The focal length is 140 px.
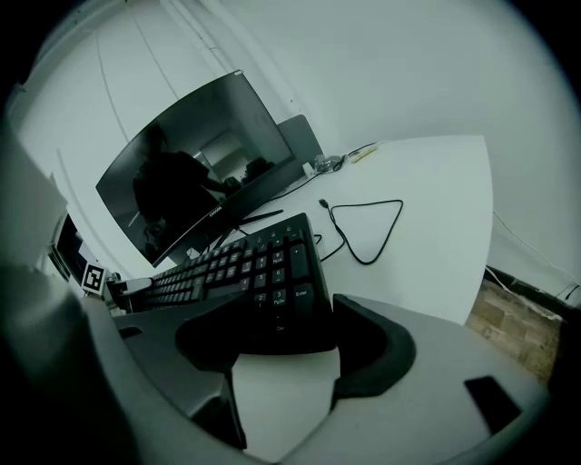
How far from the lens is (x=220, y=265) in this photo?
13.0 cm

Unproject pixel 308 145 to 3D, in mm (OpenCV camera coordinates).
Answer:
(75, -358, 547)

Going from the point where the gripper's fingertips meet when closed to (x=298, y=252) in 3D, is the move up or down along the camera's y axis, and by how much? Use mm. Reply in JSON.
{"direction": "up", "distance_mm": 33}

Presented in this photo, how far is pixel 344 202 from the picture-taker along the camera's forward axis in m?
0.270

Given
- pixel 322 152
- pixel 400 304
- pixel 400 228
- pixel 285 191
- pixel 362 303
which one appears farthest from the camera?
pixel 322 152

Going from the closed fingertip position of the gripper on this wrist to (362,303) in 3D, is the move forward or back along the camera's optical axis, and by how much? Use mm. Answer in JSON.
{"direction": "back", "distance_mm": 42}

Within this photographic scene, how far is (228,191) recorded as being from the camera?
392 mm

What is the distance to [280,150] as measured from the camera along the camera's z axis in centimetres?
41.0

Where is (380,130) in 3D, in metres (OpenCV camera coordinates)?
(0.394, -0.428, 0.466)

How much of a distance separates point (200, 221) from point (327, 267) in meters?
0.399

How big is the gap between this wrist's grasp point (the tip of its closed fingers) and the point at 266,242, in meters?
0.049

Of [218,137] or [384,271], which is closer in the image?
[384,271]

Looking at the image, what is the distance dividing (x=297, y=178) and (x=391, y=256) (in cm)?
52.0

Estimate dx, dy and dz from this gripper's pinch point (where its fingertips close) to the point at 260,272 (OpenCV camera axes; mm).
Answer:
(-19, -15, 5)

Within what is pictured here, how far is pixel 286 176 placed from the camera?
1.823ft

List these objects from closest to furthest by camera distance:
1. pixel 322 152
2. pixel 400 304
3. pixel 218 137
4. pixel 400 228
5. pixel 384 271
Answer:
1. pixel 400 304
2. pixel 384 271
3. pixel 400 228
4. pixel 218 137
5. pixel 322 152

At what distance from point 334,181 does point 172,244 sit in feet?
1.802

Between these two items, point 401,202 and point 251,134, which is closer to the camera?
point 401,202

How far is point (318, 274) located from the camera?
0.100m

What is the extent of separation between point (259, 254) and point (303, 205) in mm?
260

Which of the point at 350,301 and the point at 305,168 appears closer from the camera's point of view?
the point at 350,301

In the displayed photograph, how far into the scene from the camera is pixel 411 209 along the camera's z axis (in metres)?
0.160

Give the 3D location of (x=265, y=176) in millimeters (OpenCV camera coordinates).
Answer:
(-81, -163, 420)

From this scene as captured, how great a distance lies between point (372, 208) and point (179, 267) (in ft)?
0.997

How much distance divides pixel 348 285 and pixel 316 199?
254mm

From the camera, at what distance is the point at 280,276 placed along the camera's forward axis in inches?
4.07

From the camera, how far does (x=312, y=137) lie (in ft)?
1.778
